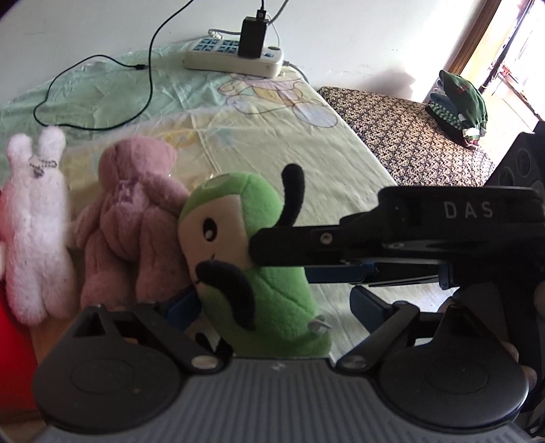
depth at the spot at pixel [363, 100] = 0.670 m.
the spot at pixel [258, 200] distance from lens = 0.124 m.
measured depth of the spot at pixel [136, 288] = 0.136 m.
